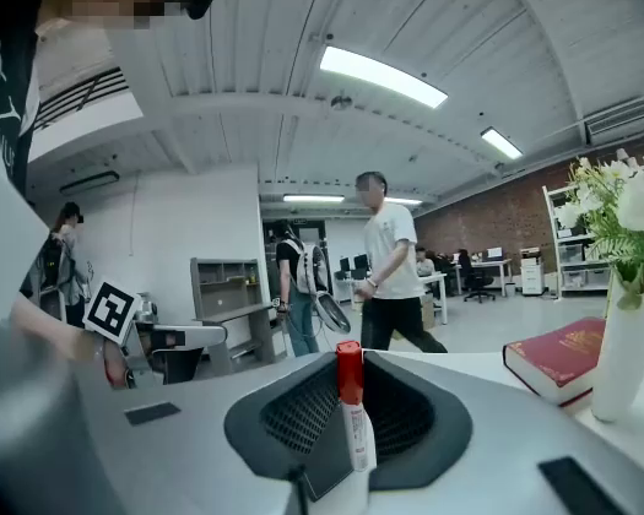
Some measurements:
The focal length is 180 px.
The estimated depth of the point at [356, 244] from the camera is 4.80m.
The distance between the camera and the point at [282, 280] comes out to 1.55m.
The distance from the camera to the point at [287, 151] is 2.61m.
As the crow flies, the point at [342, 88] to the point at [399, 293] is 2.09m.
